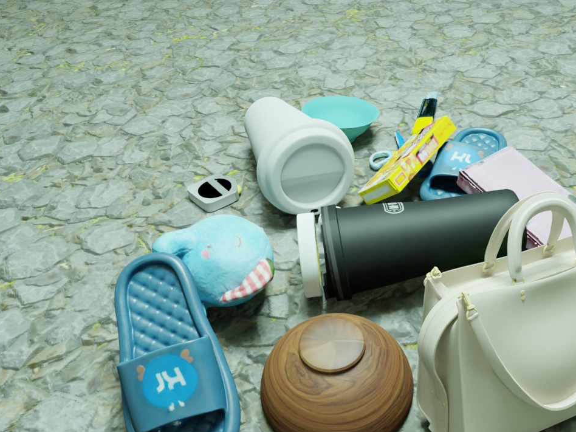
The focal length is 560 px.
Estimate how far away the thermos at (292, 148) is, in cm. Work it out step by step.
Opposite edges: (281, 99), (281, 211)
Physical size parallel to the image plane ≈ 15.9 cm
Size in the image = 211 − 99 = 112 px
Depth = focal length × physical size / size in the image = 560 × 15.9 / 112 = 79.5 cm
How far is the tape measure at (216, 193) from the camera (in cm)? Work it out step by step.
Opposite edges: (192, 200), (236, 181)
Physical size parallel to the image plane ≈ 6.9 cm
Size in the image = √((236 − 192)² + (200 − 181)²) = 48 px
Depth = focal length × physical size / size in the image = 560 × 6.9 / 48 = 80.5 cm
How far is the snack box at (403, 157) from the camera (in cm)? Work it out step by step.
Opposite edges: (447, 116), (365, 203)
Physical size parallel to the image plane ≈ 16.5 cm
Size in the image = √((447 − 365)² + (203 − 116)²) = 120 px
Depth = focal length × physical size / size in the image = 560 × 16.5 / 120 = 77.0 cm
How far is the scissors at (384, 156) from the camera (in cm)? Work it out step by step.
Opposite edges: (394, 132), (432, 166)
Physical size parallel to the image plane ≈ 7.8 cm
Size in the image = √((432 − 394)² + (166 − 132)²) = 51 px
Depth = focal length × physical size / size in the image = 560 × 7.8 / 51 = 85.6 cm
